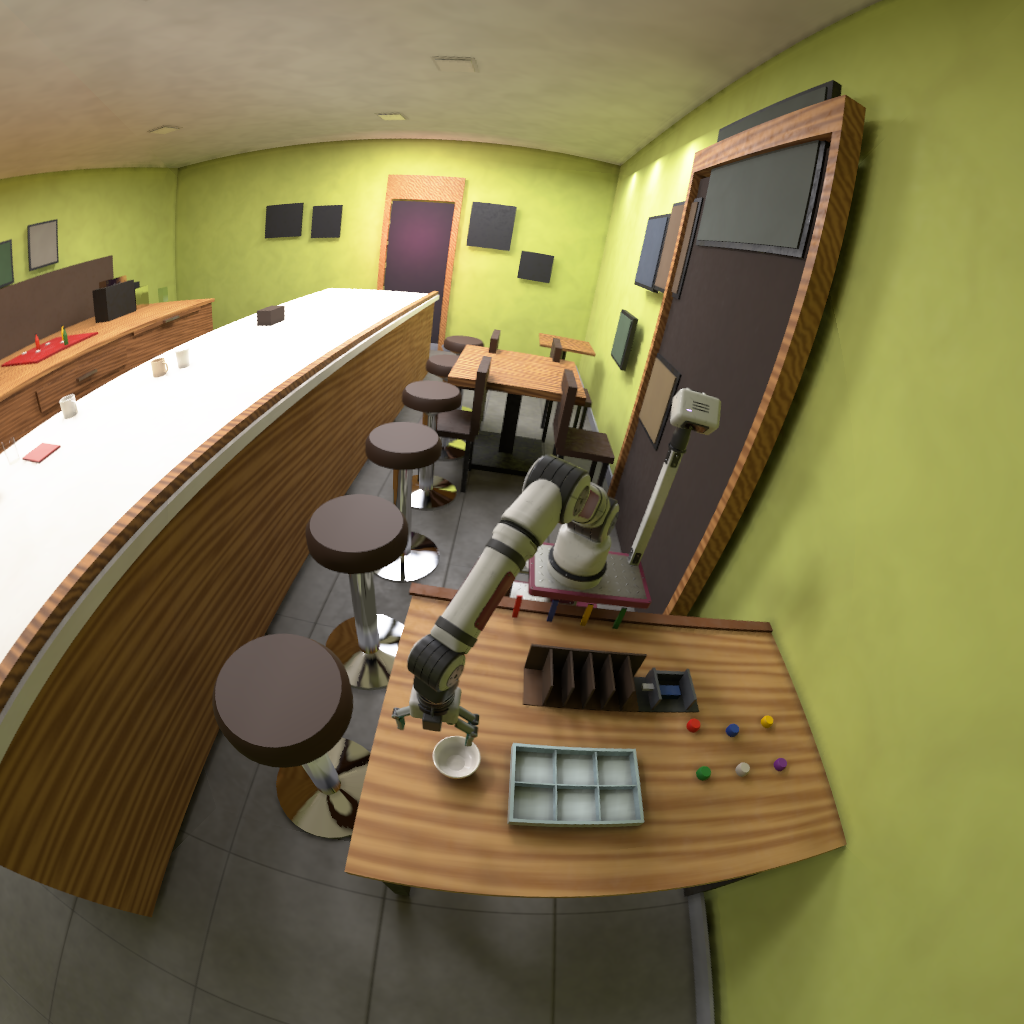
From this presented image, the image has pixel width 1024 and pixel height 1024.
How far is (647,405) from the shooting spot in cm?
264.3

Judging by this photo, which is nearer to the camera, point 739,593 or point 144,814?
point 144,814

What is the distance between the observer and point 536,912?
3.539ft

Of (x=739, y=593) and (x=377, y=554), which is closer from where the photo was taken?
(x=377, y=554)

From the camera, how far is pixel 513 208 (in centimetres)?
495.2

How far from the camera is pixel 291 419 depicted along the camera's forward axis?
183.7cm

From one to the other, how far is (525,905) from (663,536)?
182.1 cm

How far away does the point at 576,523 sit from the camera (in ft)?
3.322

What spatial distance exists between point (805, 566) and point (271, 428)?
209.9cm

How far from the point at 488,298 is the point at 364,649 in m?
5.408

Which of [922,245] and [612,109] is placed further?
[612,109]

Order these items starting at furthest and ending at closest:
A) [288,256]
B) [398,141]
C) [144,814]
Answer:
[288,256]
[398,141]
[144,814]

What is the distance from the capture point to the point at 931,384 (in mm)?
695

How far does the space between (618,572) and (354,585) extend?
39.30 inches

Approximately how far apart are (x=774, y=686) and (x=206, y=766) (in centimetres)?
210.8

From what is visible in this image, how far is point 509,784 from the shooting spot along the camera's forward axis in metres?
0.808

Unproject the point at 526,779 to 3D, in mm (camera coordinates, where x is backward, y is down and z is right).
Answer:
(-824, 578, 31)

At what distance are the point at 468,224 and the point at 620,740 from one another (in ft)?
20.541

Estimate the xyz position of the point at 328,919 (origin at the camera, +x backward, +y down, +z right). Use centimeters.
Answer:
(-92.7, 138.0, -62.1)

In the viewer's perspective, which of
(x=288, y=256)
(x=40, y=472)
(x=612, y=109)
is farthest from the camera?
(x=288, y=256)

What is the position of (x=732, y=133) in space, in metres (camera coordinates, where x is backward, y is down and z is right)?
(-1.418, -1.913, 1.114)

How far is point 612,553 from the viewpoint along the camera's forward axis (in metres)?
1.320

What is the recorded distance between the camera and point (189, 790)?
108.6 cm
